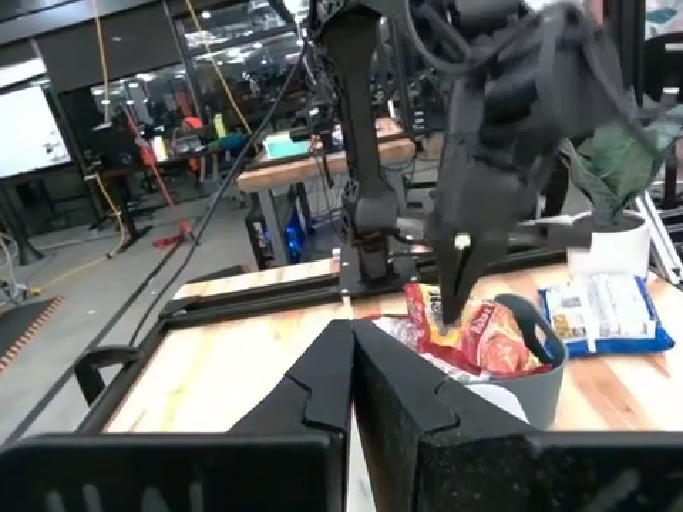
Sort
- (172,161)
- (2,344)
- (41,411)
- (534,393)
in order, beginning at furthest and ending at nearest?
(172,161) → (2,344) → (41,411) → (534,393)

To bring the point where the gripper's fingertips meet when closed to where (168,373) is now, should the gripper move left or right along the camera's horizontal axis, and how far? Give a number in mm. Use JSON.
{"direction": "left", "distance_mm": 251}

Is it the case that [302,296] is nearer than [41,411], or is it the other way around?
[302,296]

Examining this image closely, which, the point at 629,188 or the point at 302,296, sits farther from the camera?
the point at 302,296

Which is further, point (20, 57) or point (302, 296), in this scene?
point (20, 57)

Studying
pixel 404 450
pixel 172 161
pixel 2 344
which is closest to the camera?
pixel 404 450

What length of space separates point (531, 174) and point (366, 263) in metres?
0.402

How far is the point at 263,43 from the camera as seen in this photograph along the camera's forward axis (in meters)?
4.229

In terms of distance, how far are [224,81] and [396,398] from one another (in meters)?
4.552

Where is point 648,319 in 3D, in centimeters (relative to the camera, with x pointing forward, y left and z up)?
(49.7, -31.5, -6.6)

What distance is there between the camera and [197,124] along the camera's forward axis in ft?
13.181

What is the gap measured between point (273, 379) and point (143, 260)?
3.693m

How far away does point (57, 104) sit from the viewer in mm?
4131

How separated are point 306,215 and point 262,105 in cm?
168.9

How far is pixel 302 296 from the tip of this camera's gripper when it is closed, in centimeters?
64.9

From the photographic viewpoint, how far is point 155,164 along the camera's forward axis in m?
3.950

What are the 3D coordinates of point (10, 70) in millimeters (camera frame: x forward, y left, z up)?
(4179, 3191, 1794)

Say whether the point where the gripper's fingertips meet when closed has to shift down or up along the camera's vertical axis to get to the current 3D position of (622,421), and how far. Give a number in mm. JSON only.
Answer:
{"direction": "down", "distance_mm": 126}

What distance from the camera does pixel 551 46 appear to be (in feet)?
0.967

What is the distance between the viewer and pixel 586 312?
525 millimetres

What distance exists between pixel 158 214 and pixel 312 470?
17.005 ft

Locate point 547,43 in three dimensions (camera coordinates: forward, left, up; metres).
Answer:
(0.298, -0.128, 0.133)

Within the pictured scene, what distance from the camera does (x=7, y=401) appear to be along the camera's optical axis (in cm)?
221.7

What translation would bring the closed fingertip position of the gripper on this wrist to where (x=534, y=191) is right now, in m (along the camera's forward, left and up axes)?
(0.244, -0.141, 0.068)

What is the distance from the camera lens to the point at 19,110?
4.239 meters

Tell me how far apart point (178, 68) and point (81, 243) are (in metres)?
2.158

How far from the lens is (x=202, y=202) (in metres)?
4.771
